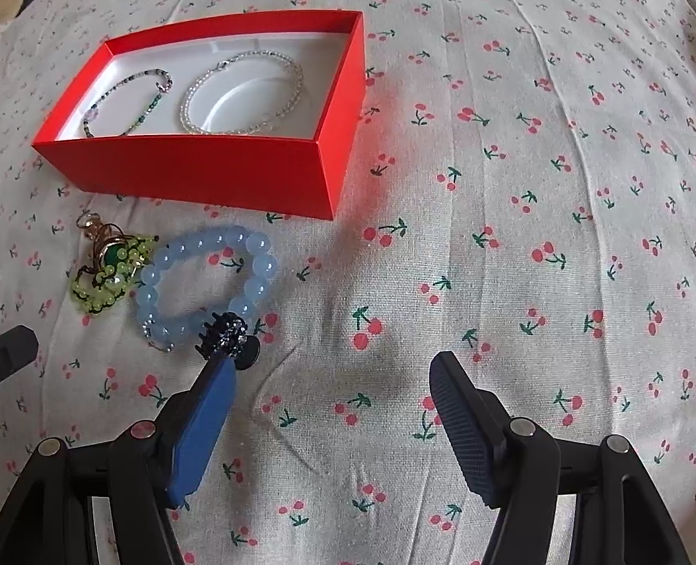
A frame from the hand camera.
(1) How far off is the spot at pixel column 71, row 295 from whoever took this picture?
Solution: 0.164 metres.
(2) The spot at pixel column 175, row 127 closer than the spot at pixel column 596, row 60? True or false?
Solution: True.
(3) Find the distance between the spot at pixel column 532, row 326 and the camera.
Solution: 0.142 metres.
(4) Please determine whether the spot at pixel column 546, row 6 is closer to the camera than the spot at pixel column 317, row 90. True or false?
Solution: False.
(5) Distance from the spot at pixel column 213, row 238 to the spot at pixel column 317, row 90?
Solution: 0.089 metres.
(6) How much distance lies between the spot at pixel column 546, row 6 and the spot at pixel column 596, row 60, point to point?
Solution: 0.080 metres.
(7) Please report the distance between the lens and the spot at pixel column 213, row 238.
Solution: 0.167 metres.
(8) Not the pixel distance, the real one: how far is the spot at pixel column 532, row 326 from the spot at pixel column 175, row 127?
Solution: 0.195 metres.
